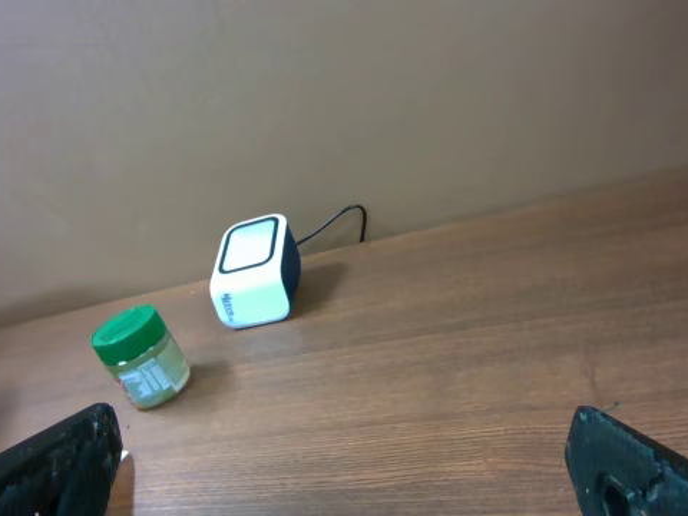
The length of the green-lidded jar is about 96 millimetres.
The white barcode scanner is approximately 107 millimetres in width.
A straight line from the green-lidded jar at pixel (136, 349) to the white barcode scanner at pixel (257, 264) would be 154 millimetres long.
